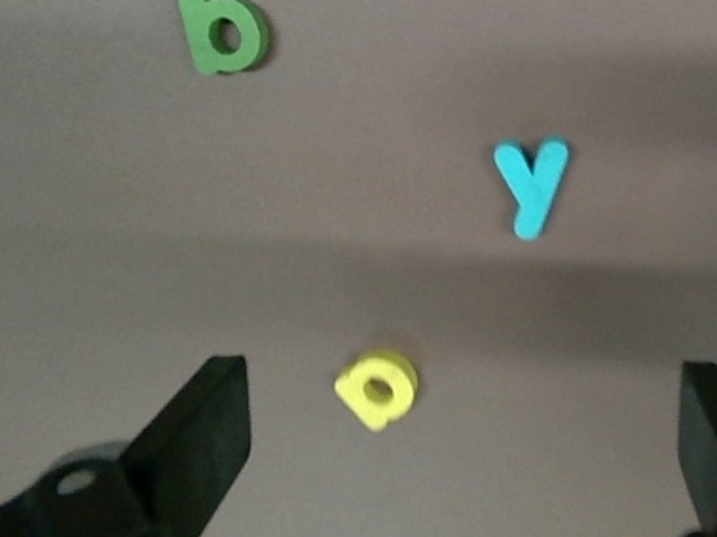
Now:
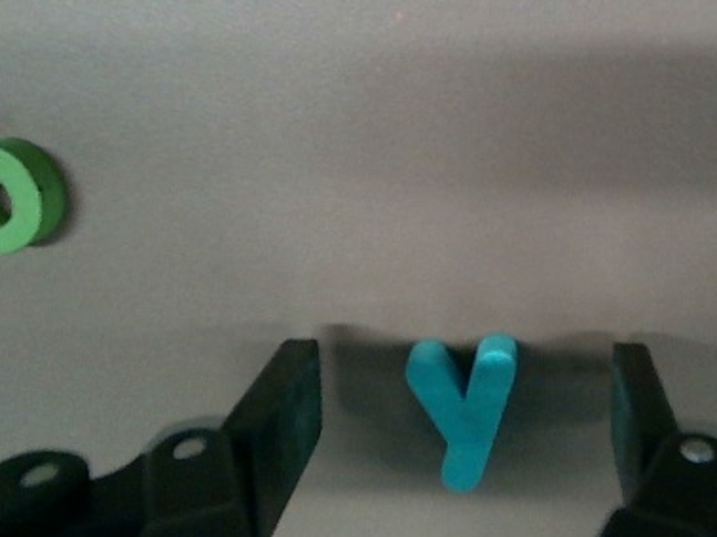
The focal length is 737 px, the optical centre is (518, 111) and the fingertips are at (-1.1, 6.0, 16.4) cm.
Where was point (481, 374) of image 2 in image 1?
[544, 157]
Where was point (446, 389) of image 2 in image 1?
[520, 168]
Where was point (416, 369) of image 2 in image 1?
[502, 153]
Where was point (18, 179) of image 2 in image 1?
[246, 21]
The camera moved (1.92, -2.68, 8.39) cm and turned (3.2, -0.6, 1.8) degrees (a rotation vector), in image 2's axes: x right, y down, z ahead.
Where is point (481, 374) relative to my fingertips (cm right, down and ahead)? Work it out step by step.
Match in image 1: (544, 157)
Lens distortion: small
Corrected for the turn = (544, 157) rotated by (-3.2, 0.6, -1.8) degrees = (554, 198)
Parallax in y = 198 - 374 = -176 px
Pixels from centre = 198 - 111 = 87 px
Depth = (focal length · move down - pixels from centre · move ahead) / parallax = (737 · (-2.68) - 87 · 8.39) / (-176) = (-1975.16 - 729.93) / (-176) = -2705.09 / (-176) = 15.4 cm
Right of the camera = (x - centre x) · depth / focal length = (481 - 518) · 15.4 / 737 = -0.8 cm
Down from the camera = (y - centre y) · depth / focal length = (374 - 111) · 15.4 / 737 = 5.5 cm
Offset = (right, down, depth) - fingertips = (-0.8, 5.5, 15.4) - (-1.1, 6.0, 16.4) = (0.3, -0.5, -1.0) cm
Between the fingers? yes
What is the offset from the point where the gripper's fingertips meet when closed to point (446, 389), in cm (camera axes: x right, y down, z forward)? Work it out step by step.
Match in image 1: (520, 168)
Lens distortion: small
Corrected for the turn = (520, 168) rotated by (-3.2, 0.6, -1.8) degrees = (530, 209)
Parallax in y = 209 - 389 = -180 px
Pixels from centre = 209 - 111 = 98 px
Depth = (focal length · move down - pixels from centre · move ahead) / parallax = (737 · (-2.68) - 98 · 8.39) / (-180) = (-1975.16 - 822.22) / (-180) = -2797.38 / (-180) = 15.5 cm
Right of the camera = (x - centre x) · depth / focal length = (446 - 518) · 15.5 / 737 = -1.5 cm
Down from the camera = (y - centre y) · depth / focal length = (389 - 111) · 15.5 / 737 = 5.8 cm
Offset = (right, down, depth) - fingertips = (-1.5, 5.8, 15.5) - (-1.1, 6.0, 16.4) = (-0.4, -0.2, -0.9) cm
Between the fingers? yes
